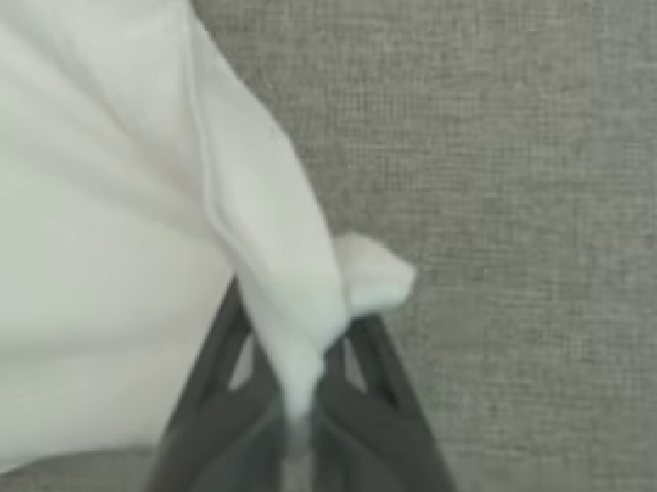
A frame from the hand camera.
Query: Point (530,341): how much farther than point (36,423)?
Result: 36 mm
Query: is point (632,246) closer than 75 mm to the camera
Reply YES or NO.
Result: NO
Query: How much more remote from the camera is point (540,341) than point (11,333)?
Result: 45 mm
Query: I want to know how far point (522,167) is from point (540,341).
Result: 33 mm
Query: Tell me the distance from the camera to point (24,272).
Result: 115 mm
Query: Find the distance between point (522,167) and the camera.
Result: 162 mm
Query: How far apart, point to point, are point (632,246) and point (24,272)?
Result: 110 mm
